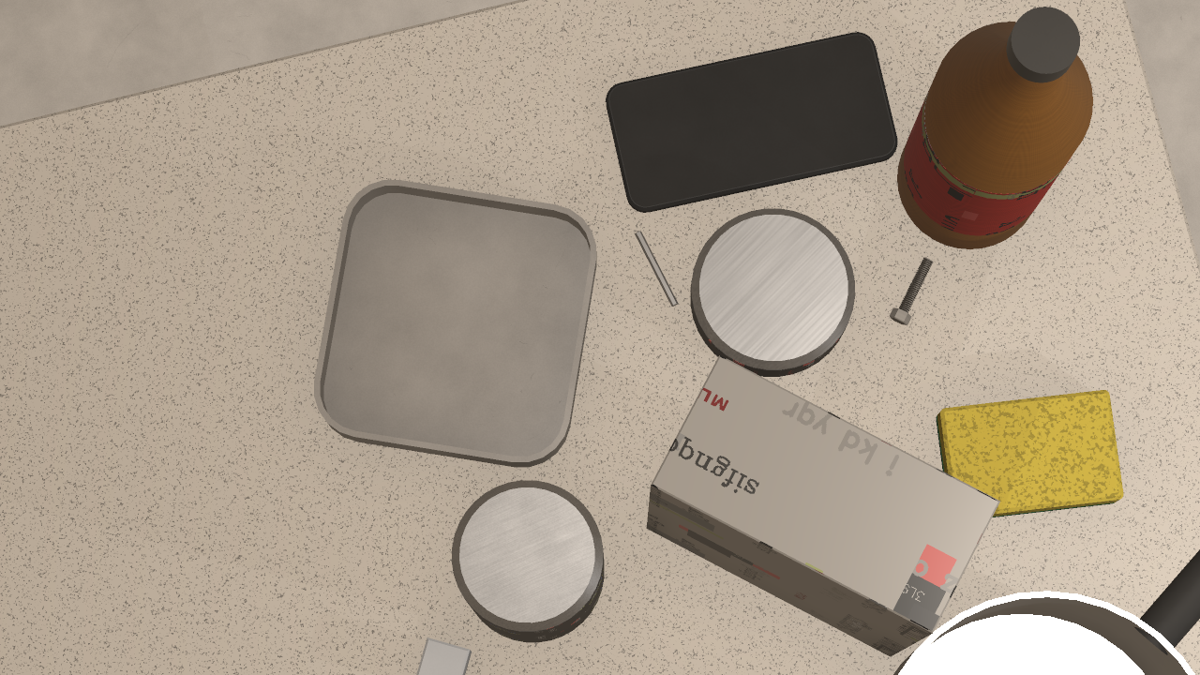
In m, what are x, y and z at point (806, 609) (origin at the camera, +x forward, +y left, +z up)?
(1.592, -0.106, -0.140)

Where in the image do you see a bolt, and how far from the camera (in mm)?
(911, 293), 1627 mm

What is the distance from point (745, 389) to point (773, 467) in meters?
0.04

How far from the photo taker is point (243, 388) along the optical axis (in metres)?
1.63

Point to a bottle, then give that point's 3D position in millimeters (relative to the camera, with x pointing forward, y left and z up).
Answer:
(996, 129), at (1426, -182, 96)

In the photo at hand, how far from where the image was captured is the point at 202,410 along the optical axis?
1628 mm

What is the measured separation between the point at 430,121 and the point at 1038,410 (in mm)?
355

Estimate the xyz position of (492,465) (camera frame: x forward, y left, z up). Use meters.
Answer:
(1.623, 0.056, -0.067)

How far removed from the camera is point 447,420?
1.62 metres

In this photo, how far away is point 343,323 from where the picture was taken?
1.63 m

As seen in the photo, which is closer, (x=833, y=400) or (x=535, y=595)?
(x=535, y=595)

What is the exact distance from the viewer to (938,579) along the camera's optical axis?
4.561 feet

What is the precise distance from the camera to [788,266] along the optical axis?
5.255 feet

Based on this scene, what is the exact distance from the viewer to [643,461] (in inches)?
63.87

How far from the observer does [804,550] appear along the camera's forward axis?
1.39 metres

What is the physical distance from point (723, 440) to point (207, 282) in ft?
1.19

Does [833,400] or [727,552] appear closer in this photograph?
[727,552]

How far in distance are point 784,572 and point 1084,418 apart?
22.1 cm
